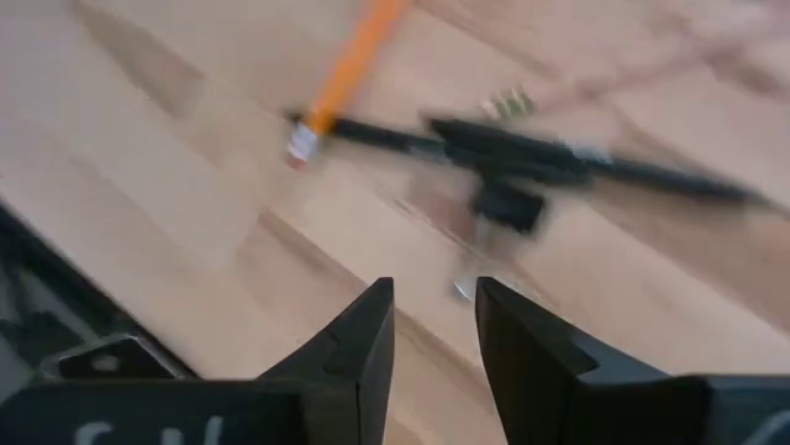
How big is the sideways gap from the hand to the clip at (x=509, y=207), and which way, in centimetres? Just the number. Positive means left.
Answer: -3.7
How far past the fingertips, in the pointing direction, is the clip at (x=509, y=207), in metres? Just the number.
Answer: 0.077
